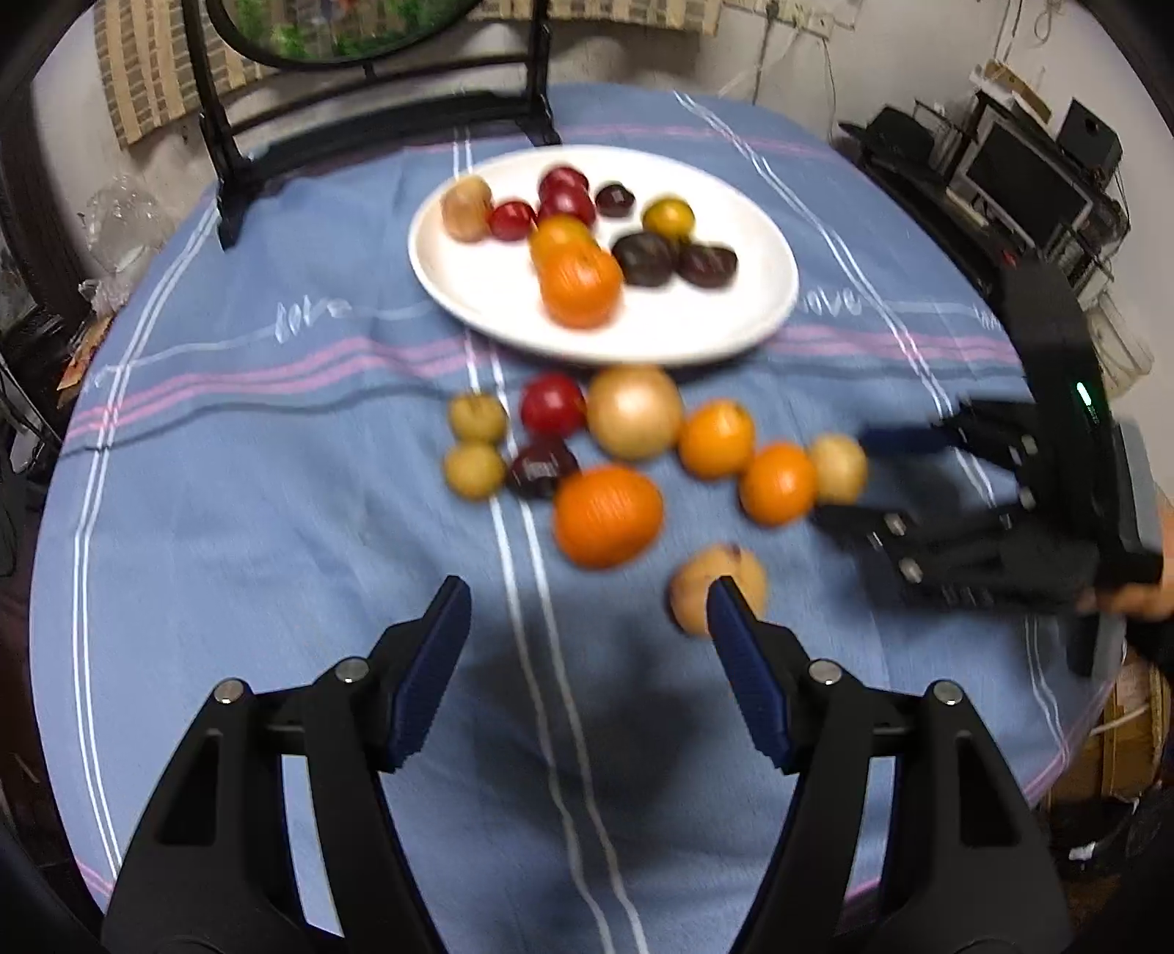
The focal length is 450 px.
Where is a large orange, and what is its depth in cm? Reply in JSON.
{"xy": [607, 516], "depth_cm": 16.7}
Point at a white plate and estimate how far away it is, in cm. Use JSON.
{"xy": [478, 293], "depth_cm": 25.4}
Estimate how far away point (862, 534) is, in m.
0.173
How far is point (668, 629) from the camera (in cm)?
18.2
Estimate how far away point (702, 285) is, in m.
0.270
